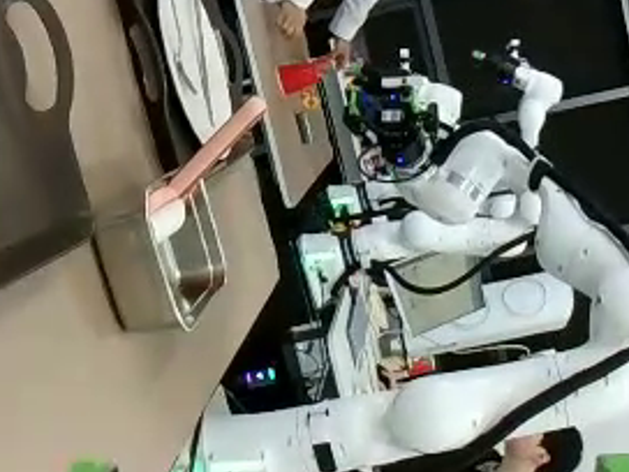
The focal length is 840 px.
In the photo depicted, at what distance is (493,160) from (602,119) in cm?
366.7

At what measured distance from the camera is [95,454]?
1.906 ft

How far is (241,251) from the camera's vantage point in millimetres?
1143

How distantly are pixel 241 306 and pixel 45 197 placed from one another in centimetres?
49.6

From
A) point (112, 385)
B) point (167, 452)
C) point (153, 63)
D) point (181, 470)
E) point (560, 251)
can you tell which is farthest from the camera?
point (560, 251)

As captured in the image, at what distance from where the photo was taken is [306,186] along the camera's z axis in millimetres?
2515

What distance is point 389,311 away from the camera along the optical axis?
135.50 inches

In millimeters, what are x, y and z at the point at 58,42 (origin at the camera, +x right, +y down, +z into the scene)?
(-214, -161, 670)

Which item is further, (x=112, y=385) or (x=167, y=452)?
(x=167, y=452)

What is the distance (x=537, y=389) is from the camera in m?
1.124

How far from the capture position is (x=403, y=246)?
90.93 inches

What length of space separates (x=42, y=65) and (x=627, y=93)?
4636mm

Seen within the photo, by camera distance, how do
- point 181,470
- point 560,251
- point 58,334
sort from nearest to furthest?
point 58,334
point 181,470
point 560,251

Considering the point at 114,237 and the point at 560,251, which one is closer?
the point at 114,237

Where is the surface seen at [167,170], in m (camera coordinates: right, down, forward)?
(-0.159, -0.071, 0.897)

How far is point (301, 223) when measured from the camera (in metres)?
2.420

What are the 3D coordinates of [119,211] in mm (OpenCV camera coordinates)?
(-157, -20, 663)

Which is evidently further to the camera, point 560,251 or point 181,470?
point 560,251

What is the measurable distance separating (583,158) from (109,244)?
4.575 meters

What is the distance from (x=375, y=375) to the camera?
282.2cm

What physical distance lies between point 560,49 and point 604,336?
3.907m

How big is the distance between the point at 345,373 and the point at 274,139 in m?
0.703

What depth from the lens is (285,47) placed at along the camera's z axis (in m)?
2.733
